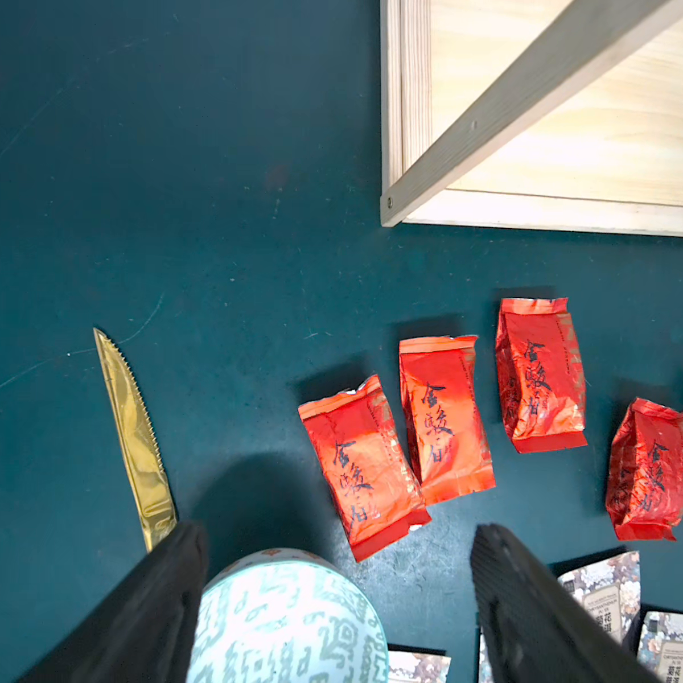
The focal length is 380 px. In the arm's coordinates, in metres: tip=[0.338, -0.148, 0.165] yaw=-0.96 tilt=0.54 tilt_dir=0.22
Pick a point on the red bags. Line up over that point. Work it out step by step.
Red bags: pixel (362, 468)
Where the gripper would land: (287, 421)
Error right in the picture ~ 0.042 m
Error up in the picture ~ -0.023 m
Picture right, in the arm's axes = (cos(yaw), sin(yaw)) = (cos(-0.96), sin(-0.96)) = (0.574, -0.819)
Picture up, in the arm's axes = (-sin(yaw), cos(yaw)) = (0.819, 0.574)
Move = error right * picture right + error up * picture up = 0.042 * (0.574, -0.819) + (-0.023) * (0.819, 0.574) = (0.005, -0.048) m
Goal = tip + move = (0.338, -0.148) + (0.005, -0.048) = (0.343, -0.196) m
Length of the move = sqrt(0.005**2 + (-0.048)**2) = 0.048 m
Lined up to begin with (within 0.02 m)? 0.048 >= 0.02, so no
